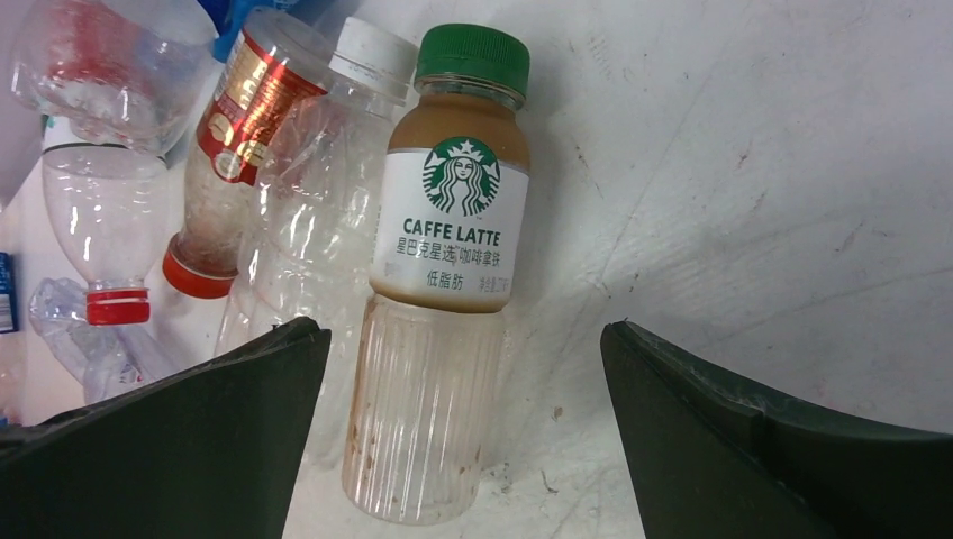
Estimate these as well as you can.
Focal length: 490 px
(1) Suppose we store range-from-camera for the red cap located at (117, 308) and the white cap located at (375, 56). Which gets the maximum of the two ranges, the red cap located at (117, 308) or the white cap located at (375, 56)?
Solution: The red cap
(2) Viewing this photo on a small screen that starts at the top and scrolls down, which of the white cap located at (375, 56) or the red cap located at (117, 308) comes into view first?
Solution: The white cap
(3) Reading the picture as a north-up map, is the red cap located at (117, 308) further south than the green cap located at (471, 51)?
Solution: Yes
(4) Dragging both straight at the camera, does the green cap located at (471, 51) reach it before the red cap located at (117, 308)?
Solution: Yes
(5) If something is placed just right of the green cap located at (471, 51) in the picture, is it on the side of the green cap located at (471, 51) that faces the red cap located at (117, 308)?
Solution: No
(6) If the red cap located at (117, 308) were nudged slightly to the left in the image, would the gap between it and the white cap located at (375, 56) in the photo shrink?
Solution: No
